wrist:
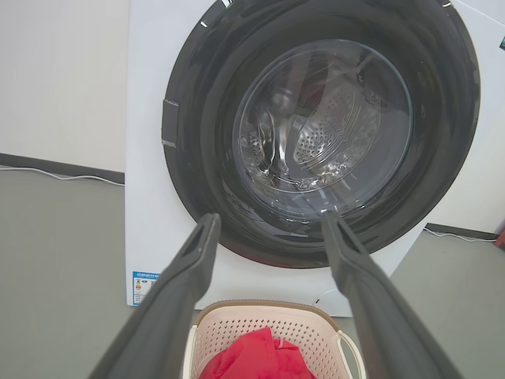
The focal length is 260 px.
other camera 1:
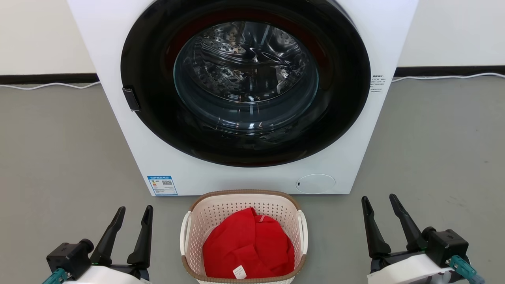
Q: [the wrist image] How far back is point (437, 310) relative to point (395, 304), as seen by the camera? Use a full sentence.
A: The distance from the camera to point (437, 310) exceeds that to point (395, 304) by 61.2 cm.
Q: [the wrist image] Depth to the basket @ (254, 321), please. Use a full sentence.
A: The basket @ (254, 321) appears at a camera distance of 49.4 cm.
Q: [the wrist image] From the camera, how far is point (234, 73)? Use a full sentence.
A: As far as I can tell, point (234, 73) is 33.4 cm from the camera.
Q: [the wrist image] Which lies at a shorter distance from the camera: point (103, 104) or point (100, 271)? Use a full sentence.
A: Out of point (103, 104) and point (100, 271), closest to the camera is point (100, 271).
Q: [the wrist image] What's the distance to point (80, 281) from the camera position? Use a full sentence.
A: Relative to the camera, point (80, 281) sits at a depth of 59.5 cm.
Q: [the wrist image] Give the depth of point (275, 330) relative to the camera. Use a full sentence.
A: Looking through the camera, point (275, 330) is about 50.5 cm away.
